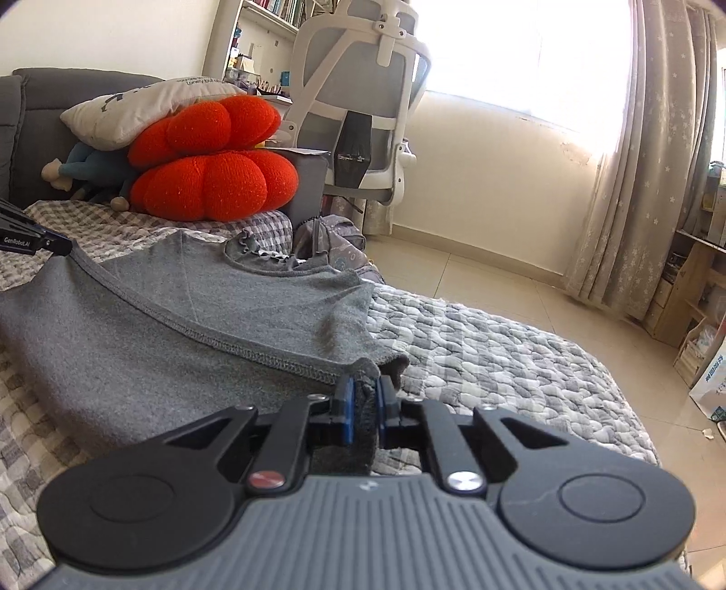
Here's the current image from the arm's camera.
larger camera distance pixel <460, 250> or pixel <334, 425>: pixel <460, 250>
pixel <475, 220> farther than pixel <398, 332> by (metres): 1.83
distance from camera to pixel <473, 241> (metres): 2.19
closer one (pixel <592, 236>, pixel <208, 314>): pixel <208, 314>
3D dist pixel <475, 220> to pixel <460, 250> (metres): 0.23
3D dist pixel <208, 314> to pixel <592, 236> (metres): 2.08
